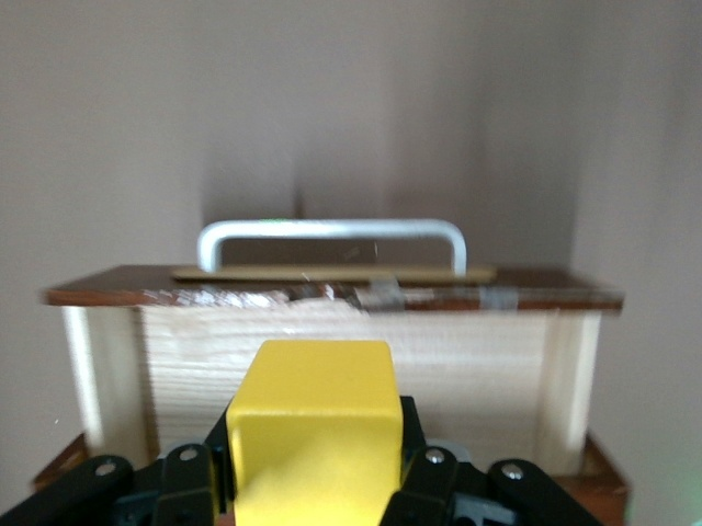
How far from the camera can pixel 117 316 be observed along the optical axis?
0.296 meters

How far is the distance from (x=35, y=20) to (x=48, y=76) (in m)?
0.046

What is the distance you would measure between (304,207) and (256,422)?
0.311 metres

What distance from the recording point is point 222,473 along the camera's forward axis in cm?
12.1

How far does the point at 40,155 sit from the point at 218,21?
221mm

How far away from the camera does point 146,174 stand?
41.2 cm

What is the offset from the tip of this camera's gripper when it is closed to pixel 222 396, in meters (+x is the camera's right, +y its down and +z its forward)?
(-0.091, 0.042, 0.162)

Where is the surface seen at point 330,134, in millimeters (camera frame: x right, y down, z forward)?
(-21, -121, 395)

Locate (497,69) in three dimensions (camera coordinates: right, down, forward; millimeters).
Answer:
(127, -173, 373)

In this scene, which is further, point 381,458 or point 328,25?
point 328,25

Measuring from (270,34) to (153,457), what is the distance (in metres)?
0.374

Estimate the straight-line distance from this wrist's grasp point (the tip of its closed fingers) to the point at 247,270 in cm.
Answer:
13.6

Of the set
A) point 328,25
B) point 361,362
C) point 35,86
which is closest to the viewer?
point 361,362

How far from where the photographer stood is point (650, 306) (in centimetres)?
41.9

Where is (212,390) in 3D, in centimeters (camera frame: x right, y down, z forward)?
(-10.9, 9.7, 32.5)

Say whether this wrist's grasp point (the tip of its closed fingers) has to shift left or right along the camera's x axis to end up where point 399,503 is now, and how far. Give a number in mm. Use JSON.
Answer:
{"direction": "right", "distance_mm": 21}

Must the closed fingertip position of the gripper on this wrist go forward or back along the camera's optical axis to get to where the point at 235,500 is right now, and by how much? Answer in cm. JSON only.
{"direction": "back", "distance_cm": 3.8}

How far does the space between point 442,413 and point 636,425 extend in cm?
27.6

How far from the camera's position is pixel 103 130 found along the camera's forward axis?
40.4cm

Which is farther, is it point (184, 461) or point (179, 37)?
point (179, 37)

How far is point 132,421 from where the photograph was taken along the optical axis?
0.314 metres

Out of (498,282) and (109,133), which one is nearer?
(498,282)

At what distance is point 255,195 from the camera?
0.412 meters

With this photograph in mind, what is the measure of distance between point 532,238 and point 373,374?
1.058ft

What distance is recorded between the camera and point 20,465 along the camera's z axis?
506 mm

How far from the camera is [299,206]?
1.355ft

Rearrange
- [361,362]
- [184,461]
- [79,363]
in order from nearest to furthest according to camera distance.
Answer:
[184,461], [361,362], [79,363]
